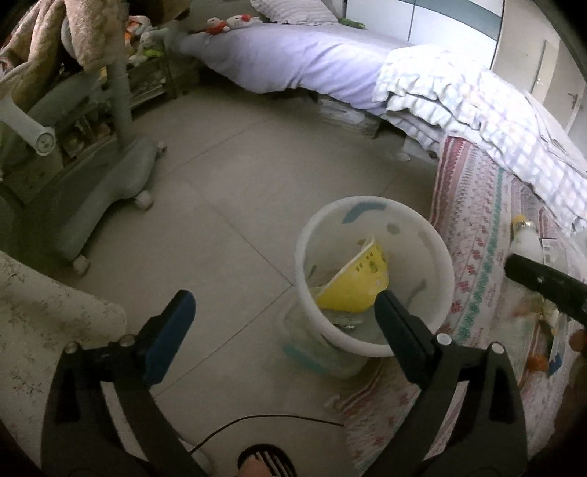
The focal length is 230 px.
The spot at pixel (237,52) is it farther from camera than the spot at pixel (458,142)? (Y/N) Y
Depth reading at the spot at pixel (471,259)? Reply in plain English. The spot at pixel (471,259) sits 20.7 cm from the camera.
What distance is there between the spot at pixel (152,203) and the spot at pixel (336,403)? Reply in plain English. The segment joining the spot at pixel (152,203) and the spot at pixel (336,403) has a length of 75.5 cm.
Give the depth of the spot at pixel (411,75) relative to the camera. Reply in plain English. The range from the camera to the spot at pixel (411,75) is 36.2 cm.
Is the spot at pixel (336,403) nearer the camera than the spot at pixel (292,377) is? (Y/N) Y
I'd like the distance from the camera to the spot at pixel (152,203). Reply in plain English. By my estimate, the spot at pixel (152,203) is 65.0 cm from the camera.
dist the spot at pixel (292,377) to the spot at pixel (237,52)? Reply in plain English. Taking depth into account, the spot at pixel (292,377) and the spot at pixel (237,52) are 117.4 cm apart.
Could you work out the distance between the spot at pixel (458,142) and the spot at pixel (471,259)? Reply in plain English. The direct distance between the spot at pixel (458,142) and the spot at pixel (471,259) works out to 30.2 cm.
